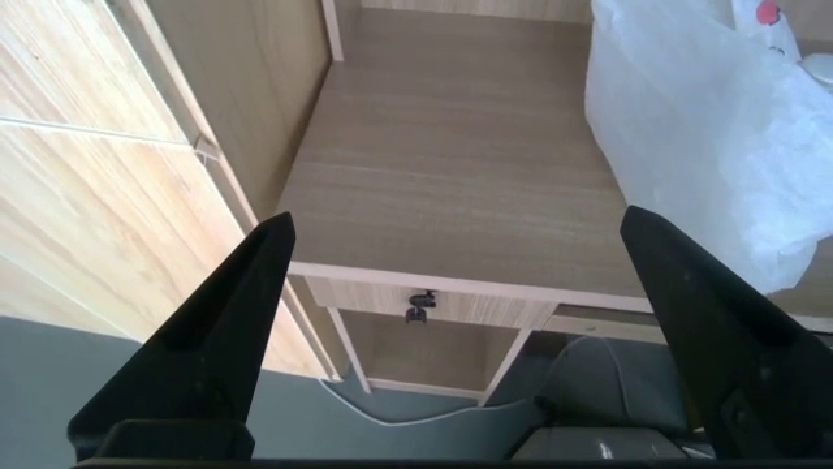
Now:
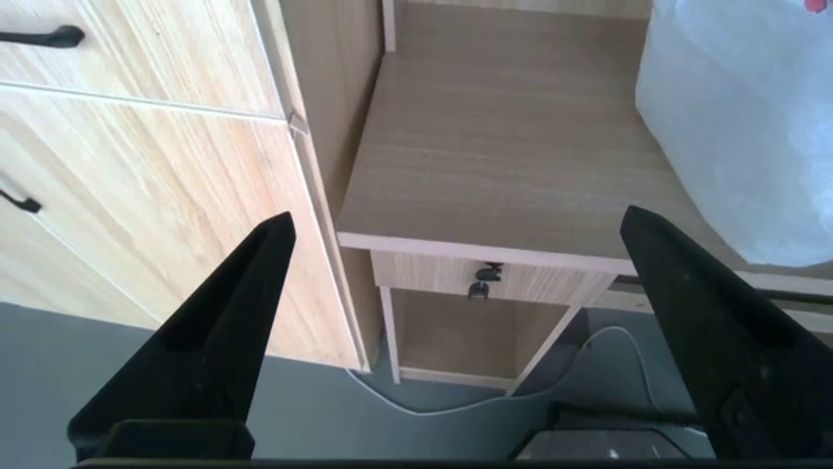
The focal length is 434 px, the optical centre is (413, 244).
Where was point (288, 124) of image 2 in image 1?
[194, 149]
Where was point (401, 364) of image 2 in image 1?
[369, 375]
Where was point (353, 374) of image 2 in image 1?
[324, 383]
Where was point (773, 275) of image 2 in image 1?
hidden
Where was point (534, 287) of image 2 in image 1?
[477, 310]
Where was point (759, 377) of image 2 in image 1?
on the gripper
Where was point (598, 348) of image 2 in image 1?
[574, 357]
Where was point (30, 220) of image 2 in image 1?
out of view
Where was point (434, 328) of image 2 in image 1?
[404, 338]
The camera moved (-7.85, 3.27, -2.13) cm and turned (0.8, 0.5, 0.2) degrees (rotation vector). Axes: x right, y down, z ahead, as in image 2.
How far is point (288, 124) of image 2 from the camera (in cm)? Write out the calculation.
Same point in image 1: (194, 149)
Lens distortion: small
Corrected for the turn = (194, 149) rotated by (-0.8, -0.5, -0.2) degrees = (190, 156)
Parallax in x = 190 − 288 = -98 px
Pixels from centre = 190 − 413 = -223 px
Depth = (focal length × move right − pixels from centre × move ahead) ÷ parallax = (434 × (-7.85) − (-223) × (-2.13)) ÷ (-98) = (-3406.9 − 474.99) ÷ (-98) = -3881.89 ÷ (-98) = 39.6 cm
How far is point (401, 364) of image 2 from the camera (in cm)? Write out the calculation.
Same point in image 1: (369, 375)
Lens distortion: small
Corrected for the turn = (369, 375) rotated by (-0.8, -0.5, -0.2) degrees = (365, 382)
Parallax in x = 365 − 401 = -36 px
Pixels from centre = 365 − 413 = -48 px
Depth = (focal length × move right − pixels from centre × move ahead) ÷ parallax = (434 × (-7.85) − (-48) × (-2.13)) ÷ (-36) = (-3406.9 − 102.24) ÷ (-36) = -3509.14 ÷ (-36) = 97.5 cm
